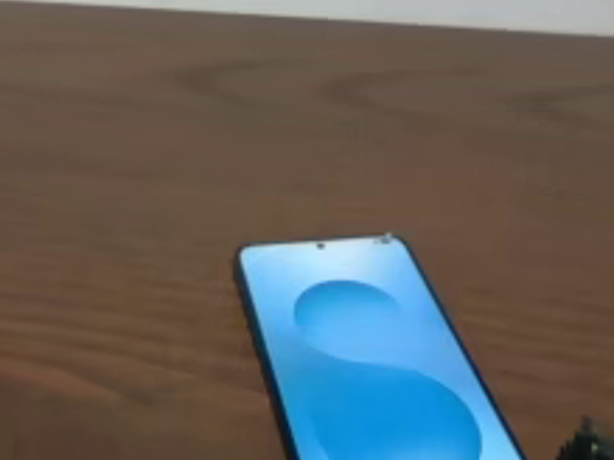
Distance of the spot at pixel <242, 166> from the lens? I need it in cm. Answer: 45.7 centimeters from the camera.
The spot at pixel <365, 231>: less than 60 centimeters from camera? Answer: Yes
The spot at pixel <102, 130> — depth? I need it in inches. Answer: I'd estimate 18.5 inches.
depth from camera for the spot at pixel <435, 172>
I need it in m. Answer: 0.471 meters or so.
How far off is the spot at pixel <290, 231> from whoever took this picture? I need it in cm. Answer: Around 41.8 centimeters.
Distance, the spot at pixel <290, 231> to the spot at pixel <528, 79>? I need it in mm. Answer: 224 millimeters
